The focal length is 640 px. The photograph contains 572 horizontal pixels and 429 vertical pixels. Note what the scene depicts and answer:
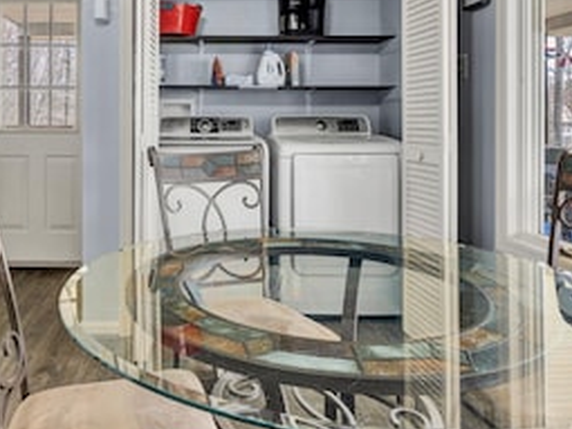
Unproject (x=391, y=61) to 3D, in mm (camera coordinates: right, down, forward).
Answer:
(649, -996, 4170)

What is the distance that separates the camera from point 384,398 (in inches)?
39.6

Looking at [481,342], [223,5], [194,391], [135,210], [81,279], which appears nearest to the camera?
[194,391]

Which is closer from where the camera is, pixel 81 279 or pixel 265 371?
pixel 265 371

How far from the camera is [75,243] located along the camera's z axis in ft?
14.1

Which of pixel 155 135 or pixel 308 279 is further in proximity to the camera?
pixel 155 135

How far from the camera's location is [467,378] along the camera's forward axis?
109cm

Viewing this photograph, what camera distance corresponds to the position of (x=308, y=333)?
1.32 meters

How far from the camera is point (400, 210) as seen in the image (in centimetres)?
362

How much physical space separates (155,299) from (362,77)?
319 centimetres

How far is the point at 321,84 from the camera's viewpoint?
4.21m

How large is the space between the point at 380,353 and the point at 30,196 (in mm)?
3599

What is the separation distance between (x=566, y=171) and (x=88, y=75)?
2.12 meters

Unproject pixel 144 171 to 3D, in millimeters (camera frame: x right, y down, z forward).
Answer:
(-657, -198, 2853)

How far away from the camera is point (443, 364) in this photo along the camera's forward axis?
3.72 feet

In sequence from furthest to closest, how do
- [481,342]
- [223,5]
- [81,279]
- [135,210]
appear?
1. [223,5]
2. [135,210]
3. [81,279]
4. [481,342]

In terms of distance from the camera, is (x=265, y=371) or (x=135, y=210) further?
(x=135, y=210)

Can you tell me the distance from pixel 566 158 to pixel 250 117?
2490mm

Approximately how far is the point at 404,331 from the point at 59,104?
11.2 ft

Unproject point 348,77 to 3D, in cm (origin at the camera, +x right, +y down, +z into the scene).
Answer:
(39, -93, 429)

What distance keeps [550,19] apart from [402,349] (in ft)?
6.44

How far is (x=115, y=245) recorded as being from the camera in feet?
10.4

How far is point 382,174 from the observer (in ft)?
11.8
